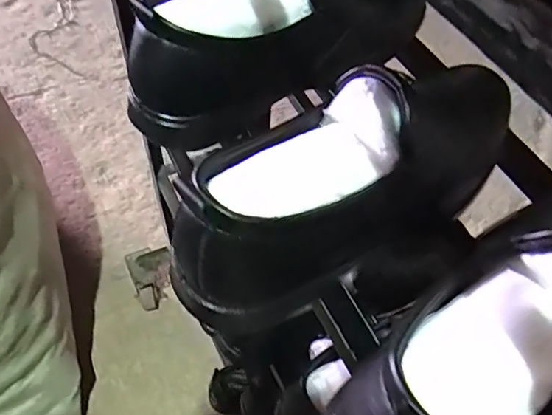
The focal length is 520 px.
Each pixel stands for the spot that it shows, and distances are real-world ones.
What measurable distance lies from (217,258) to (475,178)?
20.7cm

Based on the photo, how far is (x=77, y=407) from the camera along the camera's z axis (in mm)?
1085

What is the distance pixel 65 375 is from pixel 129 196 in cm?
57.2

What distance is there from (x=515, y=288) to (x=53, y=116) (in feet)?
5.435

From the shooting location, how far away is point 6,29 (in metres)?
1.810

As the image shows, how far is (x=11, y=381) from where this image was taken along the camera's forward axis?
0.923 metres

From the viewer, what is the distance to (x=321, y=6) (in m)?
0.379

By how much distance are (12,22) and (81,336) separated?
1.188m

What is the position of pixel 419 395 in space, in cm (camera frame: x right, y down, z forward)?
(6.0, 7.8, 22.1)

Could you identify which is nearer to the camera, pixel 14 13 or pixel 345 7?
pixel 345 7

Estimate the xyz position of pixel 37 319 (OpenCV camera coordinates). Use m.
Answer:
(-0.419, 0.196, 0.930)

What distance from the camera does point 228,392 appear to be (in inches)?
37.84

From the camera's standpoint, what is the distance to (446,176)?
341 millimetres

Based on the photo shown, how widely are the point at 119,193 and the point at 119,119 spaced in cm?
26.5

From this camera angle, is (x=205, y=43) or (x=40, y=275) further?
(x=40, y=275)

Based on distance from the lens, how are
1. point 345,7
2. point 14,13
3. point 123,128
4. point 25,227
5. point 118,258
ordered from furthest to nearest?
point 14,13 → point 123,128 → point 118,258 → point 25,227 → point 345,7

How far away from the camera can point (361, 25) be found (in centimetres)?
41.7

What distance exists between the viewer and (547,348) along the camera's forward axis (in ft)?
0.763

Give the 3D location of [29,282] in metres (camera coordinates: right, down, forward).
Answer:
(-0.417, 0.126, 0.895)

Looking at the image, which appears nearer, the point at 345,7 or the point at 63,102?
the point at 345,7

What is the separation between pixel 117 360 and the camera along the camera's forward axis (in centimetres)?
120.1

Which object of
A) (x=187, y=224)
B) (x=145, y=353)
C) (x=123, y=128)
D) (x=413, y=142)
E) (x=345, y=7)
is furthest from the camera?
(x=123, y=128)

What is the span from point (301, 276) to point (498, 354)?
4.35 inches
